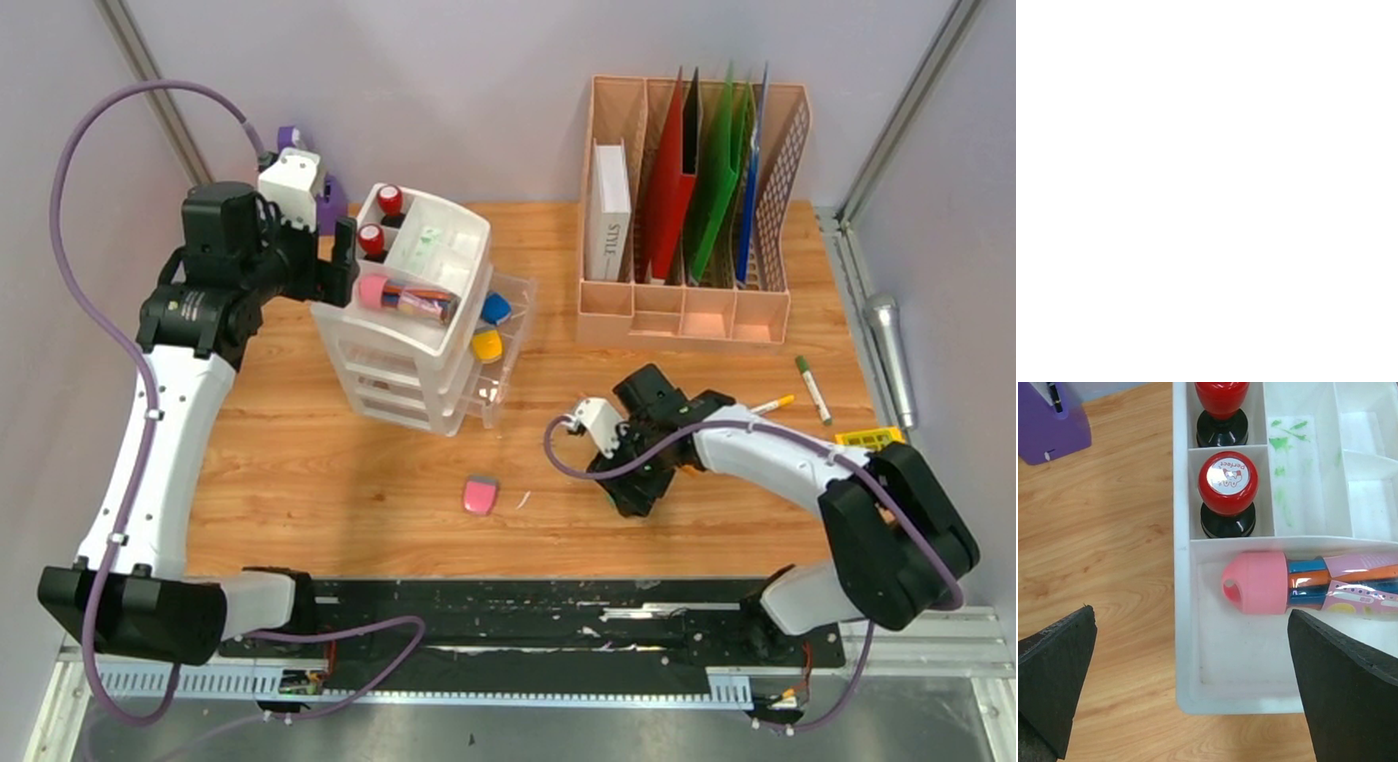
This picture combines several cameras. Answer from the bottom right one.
the pink-capped pen tube near [1336, 584] ahead of fingertips along the tool axis - 4.8 cm.
distance from fingertips to the white tray near [1188, 683] - 5.9 cm.
the pink-capped pen tube near [1336, 584] L/R of the fingertips - Right.
